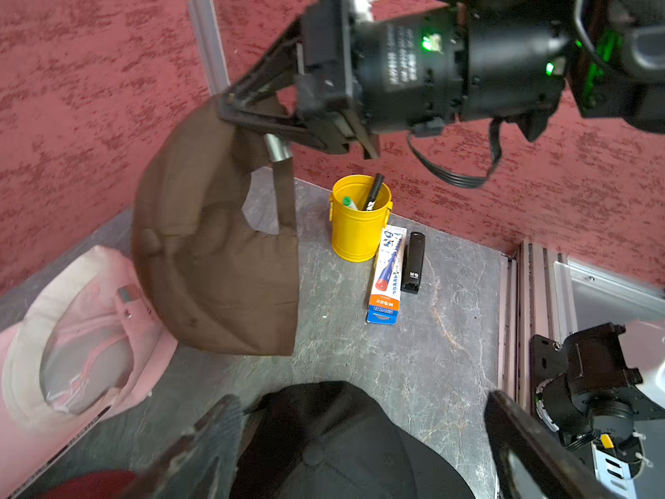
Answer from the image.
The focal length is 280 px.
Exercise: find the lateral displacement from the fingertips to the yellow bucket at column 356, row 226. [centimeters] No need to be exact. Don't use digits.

one centimetre to the left

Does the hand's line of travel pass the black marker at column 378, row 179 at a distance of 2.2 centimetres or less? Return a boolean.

false

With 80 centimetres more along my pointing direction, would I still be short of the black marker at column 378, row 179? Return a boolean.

false

